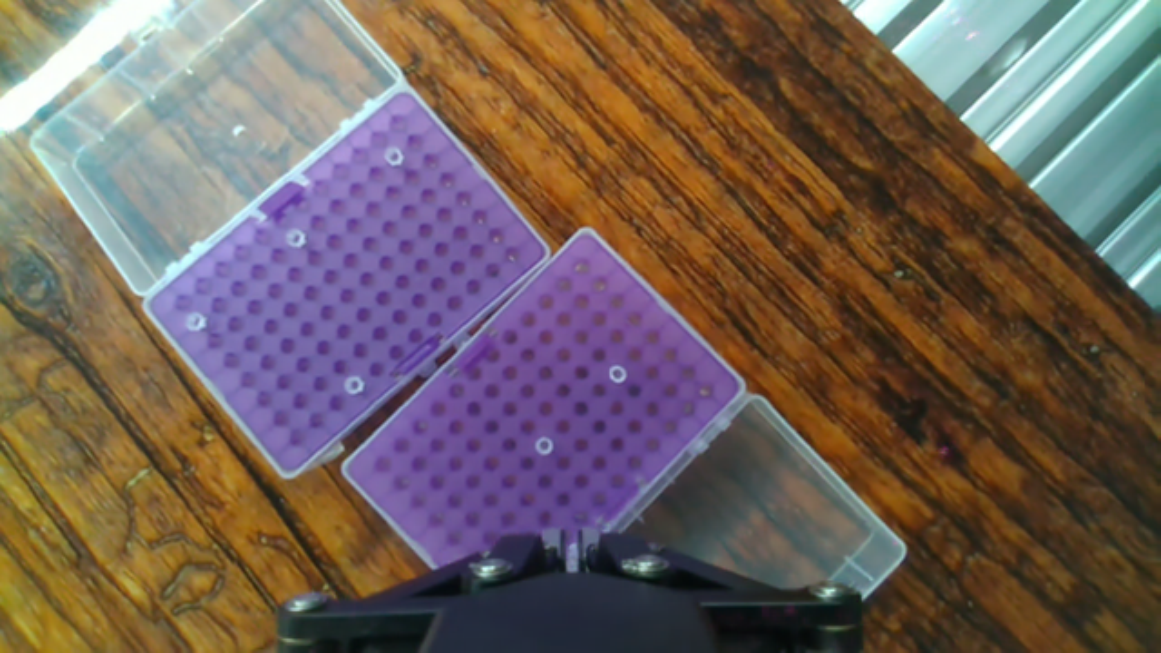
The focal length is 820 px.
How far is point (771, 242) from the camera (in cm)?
33.4
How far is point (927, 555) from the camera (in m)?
0.326
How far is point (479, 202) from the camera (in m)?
0.289
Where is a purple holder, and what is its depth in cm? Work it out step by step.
Position in the image: (329, 296)
Edge pixels: (214, 392), (478, 168)
Apparent span = √((478 - 214)² + (392 - 168)²) = 346 px
Physical span ≈ 11.9 cm
Distance from the camera = focal length × physical span / apparent span = 820 × 11.9 / 346 = 28.2 cm
